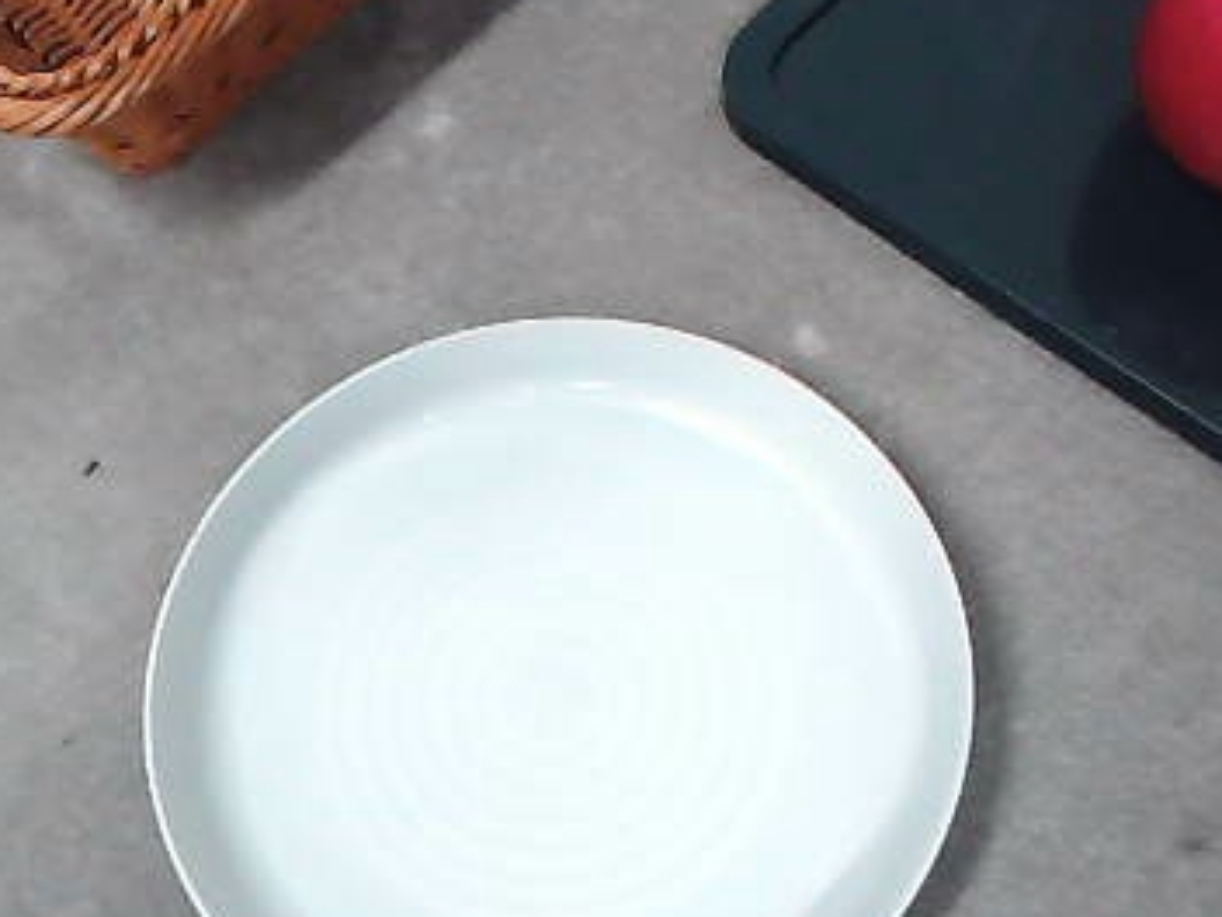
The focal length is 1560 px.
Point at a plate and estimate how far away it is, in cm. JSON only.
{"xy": [557, 672], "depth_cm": 36.6}
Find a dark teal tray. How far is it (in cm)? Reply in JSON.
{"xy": [935, 74], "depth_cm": 40.9}
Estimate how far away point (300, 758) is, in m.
0.370
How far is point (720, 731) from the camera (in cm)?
35.3
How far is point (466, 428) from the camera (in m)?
0.394
